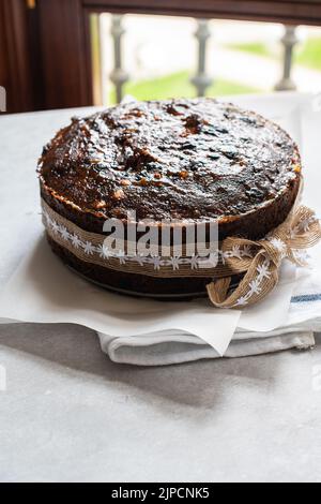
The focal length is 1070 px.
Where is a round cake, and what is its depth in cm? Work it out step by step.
Pixel: (165, 182)
Endpoints: (43, 204), (300, 159)
Size in the image = √((300 − 43)² + (204 − 159)²) = 261 px
True size ≈ 22.5 cm
Distance = focal length × true size ÷ size in the image = 1070 × 22.5 ÷ 261 = 92.2 cm
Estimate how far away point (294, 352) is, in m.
0.888
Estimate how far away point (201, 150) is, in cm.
94.0
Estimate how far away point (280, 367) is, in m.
0.879
